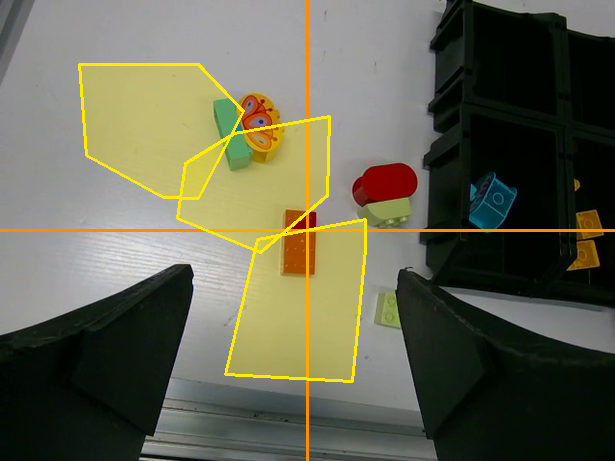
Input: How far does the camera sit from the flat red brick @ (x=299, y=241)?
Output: 37.1 cm
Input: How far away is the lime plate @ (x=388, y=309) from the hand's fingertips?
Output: 25.6 cm
